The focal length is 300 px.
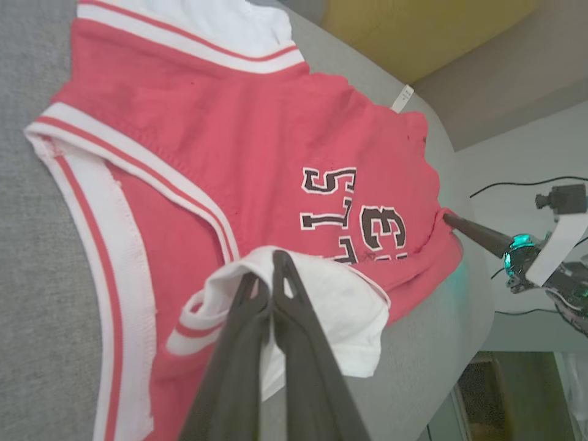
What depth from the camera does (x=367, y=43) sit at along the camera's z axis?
59.0cm

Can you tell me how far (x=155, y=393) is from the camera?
0.122 meters

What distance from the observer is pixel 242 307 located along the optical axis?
78 millimetres

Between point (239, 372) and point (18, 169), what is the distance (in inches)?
4.68

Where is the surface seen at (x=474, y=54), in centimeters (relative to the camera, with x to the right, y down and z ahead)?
(41.9, -38.5, 72.6)

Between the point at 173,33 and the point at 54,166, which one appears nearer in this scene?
the point at 54,166

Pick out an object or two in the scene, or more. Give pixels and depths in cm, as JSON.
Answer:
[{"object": "yellow panel", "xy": [429, 30], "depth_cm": 57.7}]

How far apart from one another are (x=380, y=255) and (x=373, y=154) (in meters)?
0.103

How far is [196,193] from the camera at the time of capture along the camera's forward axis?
15.8 cm

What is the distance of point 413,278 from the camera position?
0.297 m

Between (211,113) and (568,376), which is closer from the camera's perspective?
(211,113)

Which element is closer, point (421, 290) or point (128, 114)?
point (128, 114)

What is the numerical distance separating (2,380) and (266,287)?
98mm

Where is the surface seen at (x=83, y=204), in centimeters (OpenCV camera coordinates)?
(-8.9, -0.7, 11.9)

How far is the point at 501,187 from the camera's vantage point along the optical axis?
36.57 inches

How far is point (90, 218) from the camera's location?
12.0 cm

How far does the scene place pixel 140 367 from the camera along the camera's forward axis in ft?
0.395

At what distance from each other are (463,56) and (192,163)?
0.818 metres
